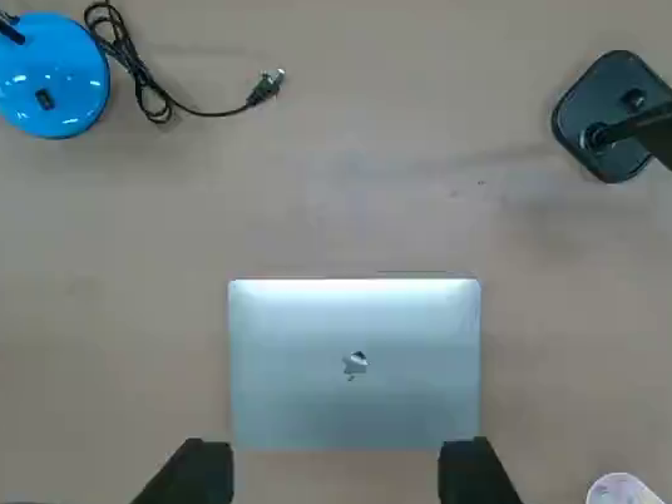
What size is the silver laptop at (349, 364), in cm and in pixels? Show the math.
Actual size ≈ 30.4 cm
Opposite edges: (231, 365), (479, 363)
Apparent size = √((479 - 231)² + (365 - 363)²) = 248 px
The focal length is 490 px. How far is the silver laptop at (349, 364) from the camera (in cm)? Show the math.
Depth = focal length · actual size / apparent size = 490 · 30.4 / 248 = 60.1 cm
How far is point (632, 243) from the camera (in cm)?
58.5
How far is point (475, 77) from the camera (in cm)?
56.5
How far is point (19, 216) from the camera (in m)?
0.58
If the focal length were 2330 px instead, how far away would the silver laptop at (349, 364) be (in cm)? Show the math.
Depth = focal length · actual size / apparent size = 2330 · 30.4 / 248 = 285.6 cm
